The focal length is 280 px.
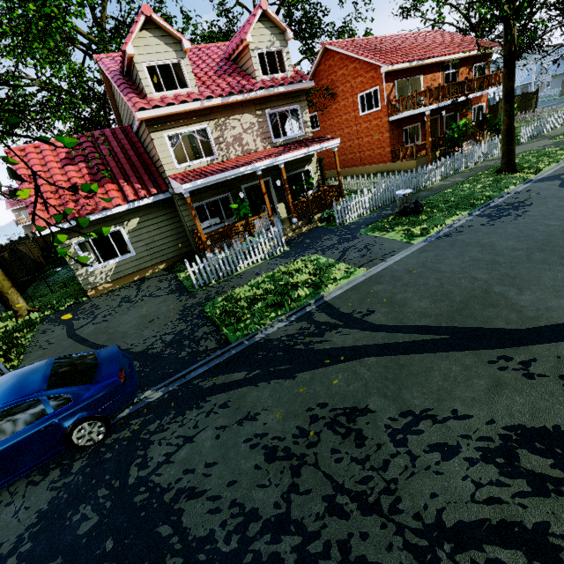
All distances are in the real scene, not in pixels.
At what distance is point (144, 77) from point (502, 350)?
1422 cm

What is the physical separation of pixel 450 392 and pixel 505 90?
15.4 meters

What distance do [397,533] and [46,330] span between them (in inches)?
488

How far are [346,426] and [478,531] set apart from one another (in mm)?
1738

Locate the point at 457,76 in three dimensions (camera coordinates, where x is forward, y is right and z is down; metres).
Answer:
(22.45, 14.00, -16.38)

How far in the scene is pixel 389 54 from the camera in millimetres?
19406

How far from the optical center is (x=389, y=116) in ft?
65.3

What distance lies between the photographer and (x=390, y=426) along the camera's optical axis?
4.06m

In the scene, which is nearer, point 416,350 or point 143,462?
point 143,462

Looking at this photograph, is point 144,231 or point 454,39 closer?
point 144,231

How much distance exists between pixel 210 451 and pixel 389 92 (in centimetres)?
2327

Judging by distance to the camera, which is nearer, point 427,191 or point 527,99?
point 427,191

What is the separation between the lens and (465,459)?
3.45m

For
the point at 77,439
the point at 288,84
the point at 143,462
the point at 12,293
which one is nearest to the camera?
the point at 143,462

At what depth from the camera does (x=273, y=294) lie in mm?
8641

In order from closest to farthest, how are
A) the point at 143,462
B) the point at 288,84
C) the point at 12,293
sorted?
the point at 143,462 < the point at 12,293 < the point at 288,84

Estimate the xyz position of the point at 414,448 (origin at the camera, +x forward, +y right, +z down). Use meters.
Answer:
(3.72, 1.75, 2.19)

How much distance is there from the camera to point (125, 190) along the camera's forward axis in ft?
39.9

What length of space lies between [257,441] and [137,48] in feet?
45.4

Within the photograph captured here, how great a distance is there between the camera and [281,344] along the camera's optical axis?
21.2ft

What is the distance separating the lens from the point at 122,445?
4.99 m

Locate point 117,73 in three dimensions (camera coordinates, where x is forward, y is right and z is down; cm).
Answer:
(1196, -697, -884)

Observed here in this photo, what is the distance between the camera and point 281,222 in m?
14.6
